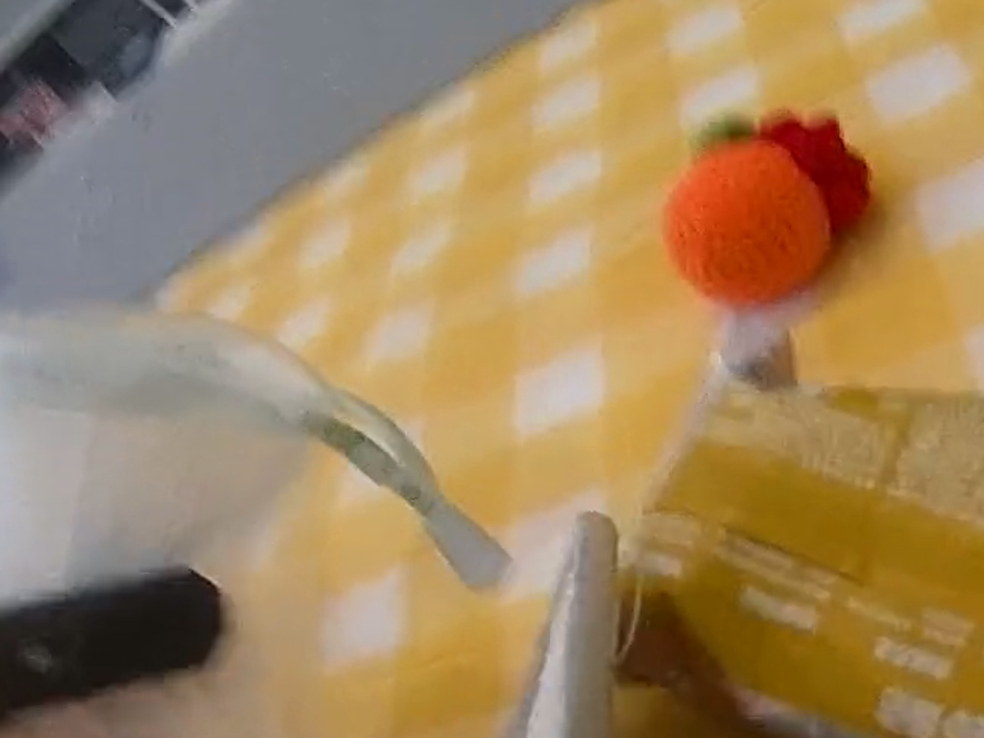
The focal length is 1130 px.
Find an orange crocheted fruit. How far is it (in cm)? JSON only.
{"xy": [745, 222], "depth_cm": 26.1}
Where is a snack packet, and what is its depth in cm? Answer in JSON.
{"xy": [963, 603], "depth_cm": 16.6}
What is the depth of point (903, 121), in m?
0.282
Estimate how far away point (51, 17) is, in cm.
174.3
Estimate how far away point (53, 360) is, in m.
0.175
